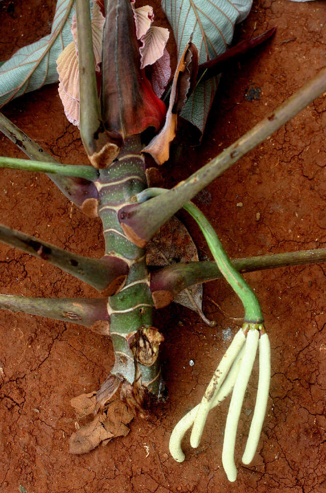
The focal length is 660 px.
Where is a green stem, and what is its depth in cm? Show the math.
Pixel: (219, 259)
Endpoints: (156, 188), (263, 320)
Apparent span = sqrt((263 - 156)^2 + (320 - 188)^2) = 170 px
Real span ≈ 14.0 cm
Depth = focal length * real span / apparent span = 660 * 14.0 / 170 = 54.4 cm
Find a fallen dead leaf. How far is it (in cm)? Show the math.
Pixel: (174, 252)
Endpoints: (163, 224), (195, 310)
Apparent span = sqrt((195 - 163)^2 + (310 - 224)^2) = 92 px
Real span ≈ 9.6 cm
Depth = focal length * real span / apparent span = 660 * 9.6 / 92 = 68.9 cm
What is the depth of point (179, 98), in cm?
60.1
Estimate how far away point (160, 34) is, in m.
0.628
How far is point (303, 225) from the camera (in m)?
0.683
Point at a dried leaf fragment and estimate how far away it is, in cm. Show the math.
Pixel: (174, 104)
Endpoints: (156, 162), (194, 46)
Apparent span = sqrt((194 - 156)^2 + (162 - 46)^2) = 122 px
Real span ≈ 11.1 cm
Depth = focal length * real span / apparent span = 660 * 11.1 / 122 = 60.0 cm
